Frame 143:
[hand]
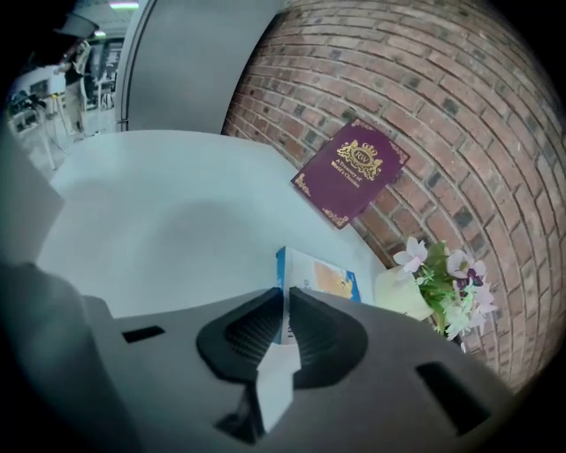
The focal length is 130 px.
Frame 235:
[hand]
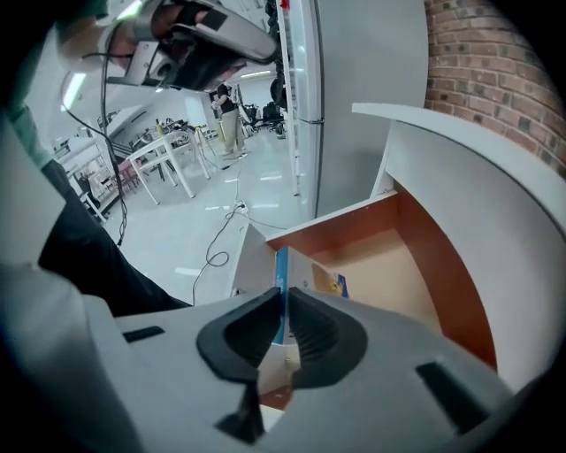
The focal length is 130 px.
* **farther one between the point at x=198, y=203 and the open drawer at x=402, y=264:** the point at x=198, y=203
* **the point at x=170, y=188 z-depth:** 176.5 centimetres
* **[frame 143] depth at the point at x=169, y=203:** 14.6 centimetres
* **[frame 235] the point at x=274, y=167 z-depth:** 179.3 centimetres
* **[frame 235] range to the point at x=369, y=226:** 23.4 centimetres
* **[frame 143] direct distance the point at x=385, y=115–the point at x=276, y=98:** 41.5 centimetres
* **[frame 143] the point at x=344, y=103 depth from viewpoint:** 27.9 centimetres
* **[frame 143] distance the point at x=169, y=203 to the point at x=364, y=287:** 34.2 centimetres
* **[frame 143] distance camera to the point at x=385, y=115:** 22.5 centimetres
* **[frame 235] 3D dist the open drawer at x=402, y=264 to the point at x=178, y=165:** 184.7 centimetres
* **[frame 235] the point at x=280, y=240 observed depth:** 26.6 centimetres
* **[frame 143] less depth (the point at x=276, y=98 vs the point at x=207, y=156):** the point at x=207, y=156
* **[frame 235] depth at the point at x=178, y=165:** 117.8 centimetres
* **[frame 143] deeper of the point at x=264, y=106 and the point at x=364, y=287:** the point at x=264, y=106
